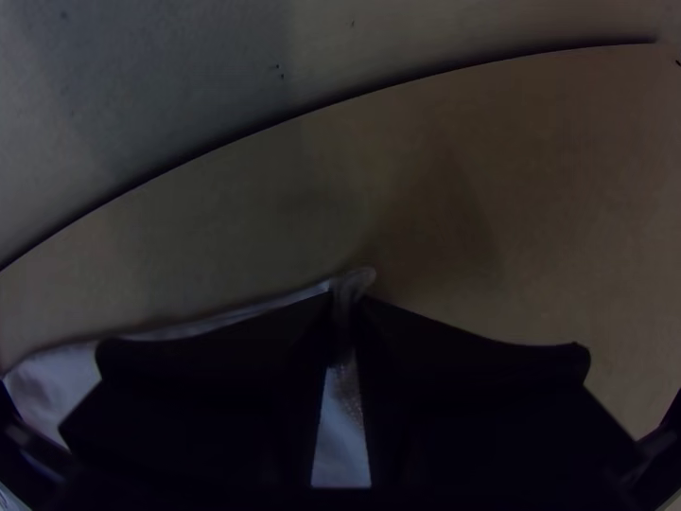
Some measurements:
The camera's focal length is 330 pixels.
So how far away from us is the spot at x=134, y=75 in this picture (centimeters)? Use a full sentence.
The distance from the camera to the spot at x=134, y=75 comes out to 9.3cm.

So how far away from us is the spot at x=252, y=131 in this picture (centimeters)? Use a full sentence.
The distance from the camera to the spot at x=252, y=131 comes out to 15.1cm.

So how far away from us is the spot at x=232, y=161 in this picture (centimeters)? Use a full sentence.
The distance from the camera to the spot at x=232, y=161 comes out to 13.1cm.

